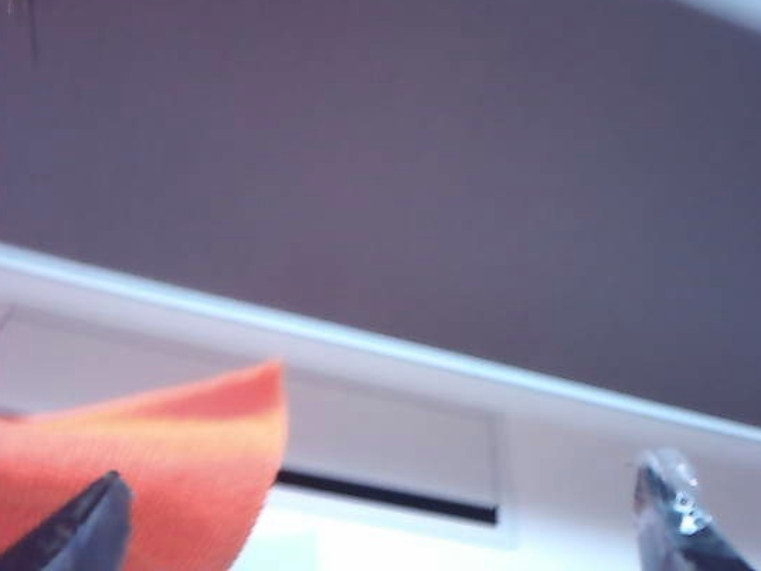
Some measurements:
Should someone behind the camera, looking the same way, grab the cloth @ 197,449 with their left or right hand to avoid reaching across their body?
left
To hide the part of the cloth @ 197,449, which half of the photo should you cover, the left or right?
left
